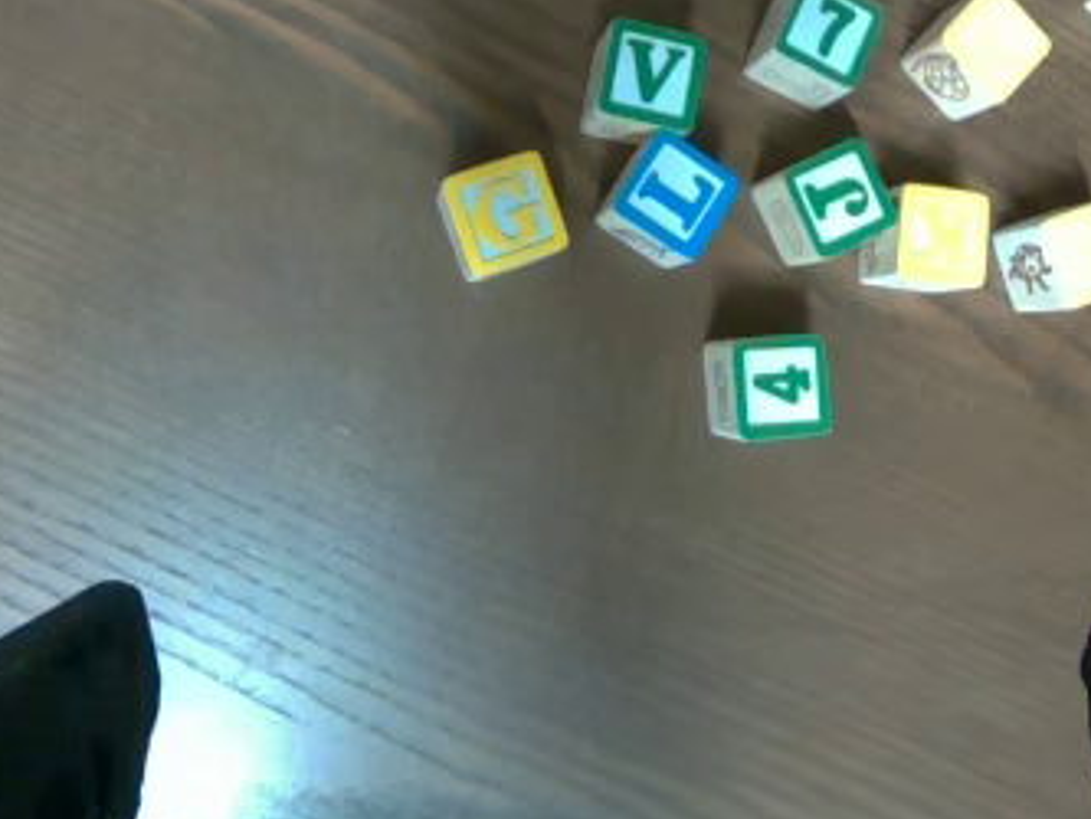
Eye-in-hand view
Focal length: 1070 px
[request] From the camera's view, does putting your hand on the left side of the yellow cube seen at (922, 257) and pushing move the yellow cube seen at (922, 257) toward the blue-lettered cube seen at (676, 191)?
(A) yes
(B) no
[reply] B
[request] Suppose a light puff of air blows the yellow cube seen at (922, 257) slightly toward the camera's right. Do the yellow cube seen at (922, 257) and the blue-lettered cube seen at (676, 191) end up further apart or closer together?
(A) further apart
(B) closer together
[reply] A
